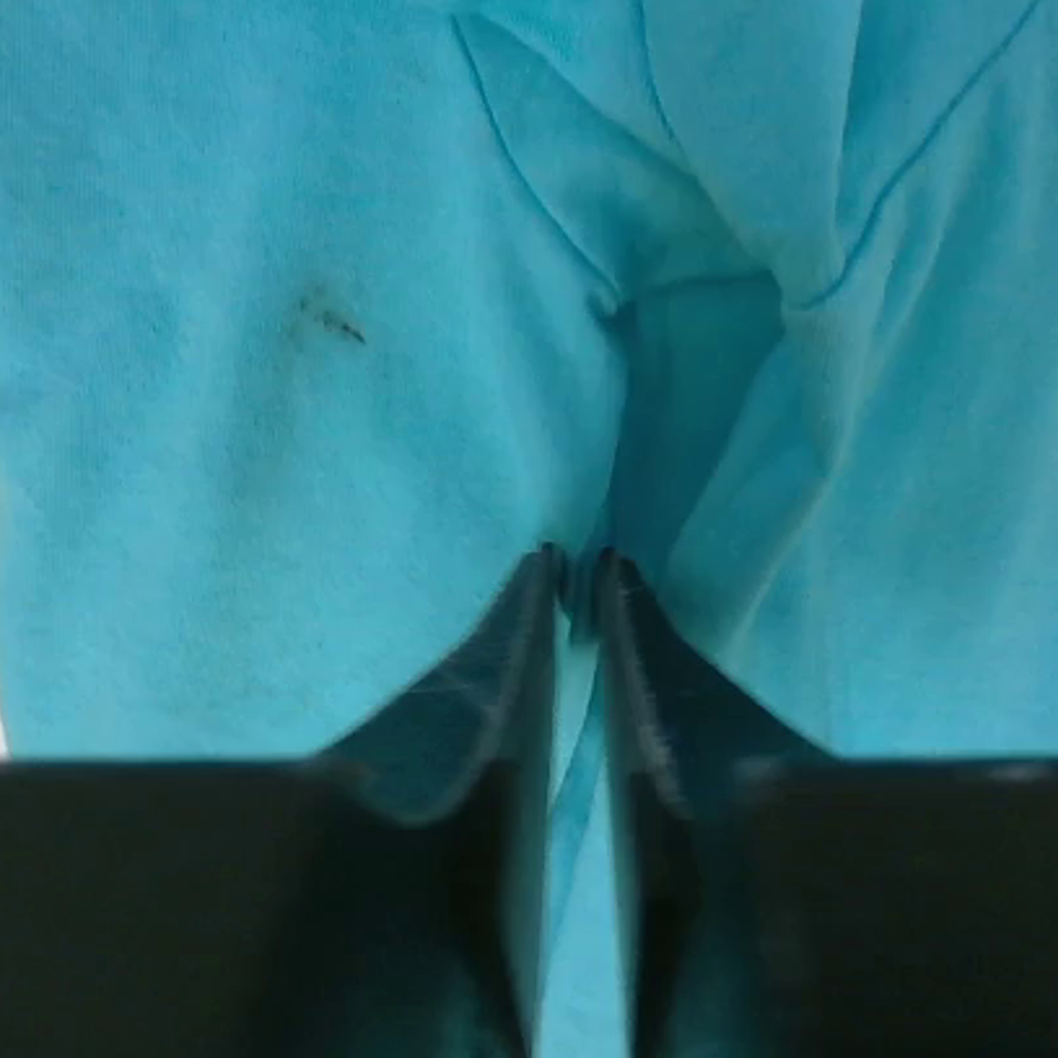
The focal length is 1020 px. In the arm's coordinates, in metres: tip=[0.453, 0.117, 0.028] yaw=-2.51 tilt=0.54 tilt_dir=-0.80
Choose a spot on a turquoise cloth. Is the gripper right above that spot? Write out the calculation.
Turquoise cloth: at (880, 221)
Spot straight below the gripper: (576, 579)
Error right in the picture ≈ 0.038 m
Error up in the picture ≈ 0.053 m
Picture right, in the arm's axes = (cos(yaw), sin(yaw)) = (cos(-2.51), sin(-2.51)) = (-0.807, -0.590)
Picture up, in the arm's axes = (-sin(yaw), cos(yaw)) = (0.590, -0.807)
Move = error right × picture right + error up × picture up = 0.038 × (-0.807, -0.590) + 0.053 × (0.590, -0.807) = (0.001, -0.065) m
Goal = tip + move = (0.453, 0.117) + (0.001, -0.065) = (0.454, 0.052) m
Distance to move = √(0.001² + (-0.065)²) = 0.065 m
Lined up (within 0.02 m)? 0.065 ≥ 0.02, so no
